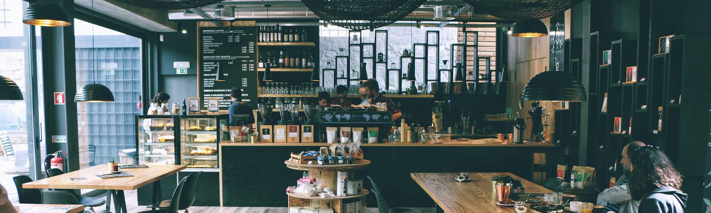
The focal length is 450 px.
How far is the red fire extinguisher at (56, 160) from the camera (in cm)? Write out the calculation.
Edges: (62, 150), (62, 171)
Physical span ≈ 23.5 cm
Apparent span = 171 - 150 = 21 px
Distance from the camera = focal length * physical span / apparent span = 450 * 23.5 / 21 = 503.6 cm
